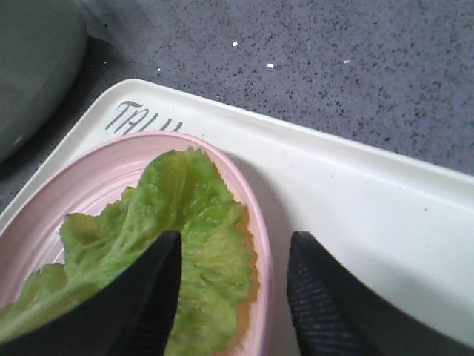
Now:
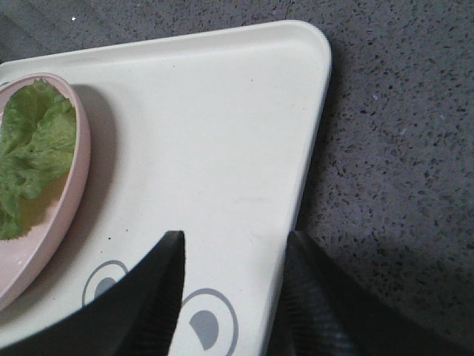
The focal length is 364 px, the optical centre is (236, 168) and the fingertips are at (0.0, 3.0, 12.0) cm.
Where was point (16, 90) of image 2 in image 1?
[160, 153]
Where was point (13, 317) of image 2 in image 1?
out of view
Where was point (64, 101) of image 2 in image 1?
[233, 205]
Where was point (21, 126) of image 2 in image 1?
[157, 212]
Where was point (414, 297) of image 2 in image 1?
out of view
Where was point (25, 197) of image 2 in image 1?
out of view
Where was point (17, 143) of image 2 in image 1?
[147, 237]
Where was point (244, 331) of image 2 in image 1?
out of view
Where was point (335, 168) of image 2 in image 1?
out of view
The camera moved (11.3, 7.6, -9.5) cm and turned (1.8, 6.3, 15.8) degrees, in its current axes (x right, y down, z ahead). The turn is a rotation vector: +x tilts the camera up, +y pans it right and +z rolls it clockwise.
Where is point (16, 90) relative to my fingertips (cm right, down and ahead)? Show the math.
In image 1: (160, 153)
Lens distortion: small
Without the rotation = (160, 153) rotated by (-1.8, -6.3, -15.8) degrees = (118, 192)
Parallax in x = 118 - 16 = 102 px
Pixels from centre = 118 - 236 = -118 px
Depth = (focal length · move right - pixels from centre · move ahead) / parallax = (364 · 11.3 - (-118) · (-9.5)) / 102 = (4113.2 - 1121) / 102 = 2992.2 / 102 = 29.3 cm
Right of the camera = (x - centre x) · depth / focal length = (16 - 236) · 29.3 / 364 = -17.7 cm
Down from the camera = (y - centre y) · depth / focal length = (90 - 168) · 29.3 / 364 = -6.3 cm
From the fingertips = (right, down, depth) - fingertips = (-17.7, -6.3, 29.3) - (0.0, 3.0, 12.0) = (-17.7, -9.3, 17.3) cm
Between the fingers? no
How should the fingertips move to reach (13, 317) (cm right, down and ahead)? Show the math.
In image 1: out of view, so can't triangulate
Depth ≈ 21.5 cm
Right of the camera = (x - centre x) · depth / focal length = (13 - 236) · 21.5 / 364 = -13.2 cm
Down from the camera = (y - centre y) · depth / focal length = (317 - 168) · 21.5 / 364 = 8.8 cm
From the fingertips = (right, down, depth) - fingertips = (-13.2, 8.8, 21.5) - (0.0, 3.0, 12.0) = (-13.2, 5.8, 9.5) cm
Between the fingers? no
